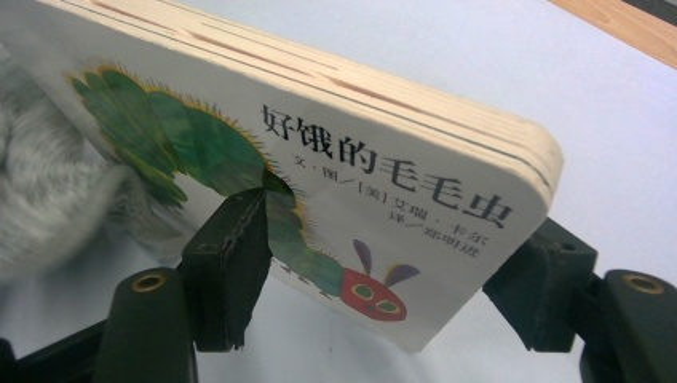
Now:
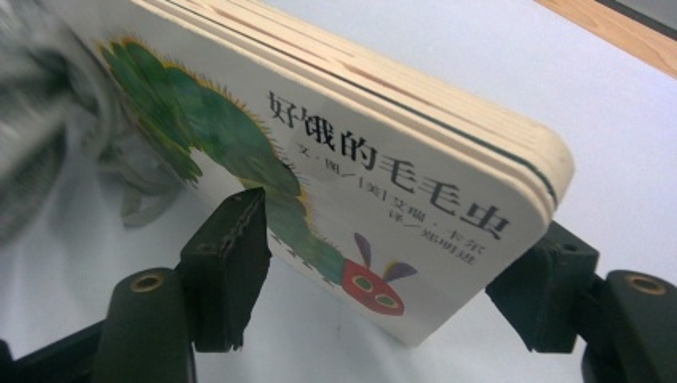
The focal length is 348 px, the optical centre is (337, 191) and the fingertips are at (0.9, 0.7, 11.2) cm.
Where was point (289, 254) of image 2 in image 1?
[284, 271]
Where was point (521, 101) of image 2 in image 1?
[524, 104]
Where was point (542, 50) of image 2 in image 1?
[547, 49]
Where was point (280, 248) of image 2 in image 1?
[274, 265]
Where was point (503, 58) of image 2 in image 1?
[507, 59]
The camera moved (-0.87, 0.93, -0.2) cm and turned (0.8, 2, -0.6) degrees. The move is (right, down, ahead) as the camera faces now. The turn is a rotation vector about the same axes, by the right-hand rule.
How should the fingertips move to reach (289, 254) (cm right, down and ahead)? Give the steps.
Same point in image 1: (284, 271)
Lens distortion: small
Corrected for the turn = (284, 271) rotated by (-0.8, -2, 0.6) degrees = (270, 276)
Disparity in y = 276 - 254 = 22 px
Pixels from centre = 276 - 191 = 85 px
Depth = (focal length * move down - pixels from centre * move ahead) / disparity = (348 * 0.93 - 85 * (-0.2)) / 22 = (323.64 - (-17)) / 22 = 340.64 / 22 = 15.5 cm
Right of the camera = (x - centre x) * depth / focal length = (289 - 337) * 15.5 / 348 = -2.1 cm
Down from the camera = (y - centre y) * depth / focal length = (254 - 191) * 15.5 / 348 = 2.8 cm
From the fingertips = (right, down, depth) - fingertips = (-2.1, 2.8, 15.5) - (0.9, 0.7, 11.2) = (-3.0, 2.1, 4.3) cm
Is that point where the fingertips would close? no
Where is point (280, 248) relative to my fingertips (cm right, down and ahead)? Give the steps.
Same point in image 1: (274, 265)
Lens distortion: small
Corrected for the turn = (274, 265) rotated by (-0.8, -2, 0.6) degrees = (260, 270)
Disparity in y = 270 - 248 = 22 px
Pixels from centre = 270 - 191 = 79 px
Depth = (focal length * move down - pixels from centre * move ahead) / disparity = (348 * 0.93 - 79 * (-0.2)) / 22 = (323.64 - (-15.8)) / 22 = 339.44 / 22 = 15.4 cm
Right of the camera = (x - centre x) * depth / focal length = (280 - 337) * 15.4 / 348 = -2.5 cm
Down from the camera = (y - centre y) * depth / focal length = (248 - 191) * 15.4 / 348 = 2.5 cm
From the fingertips = (right, down, depth) - fingertips = (-2.5, 2.5, 15.4) - (0.9, 0.7, 11.2) = (-3.4, 1.8, 4.2) cm
Is that point where the fingertips would close? no
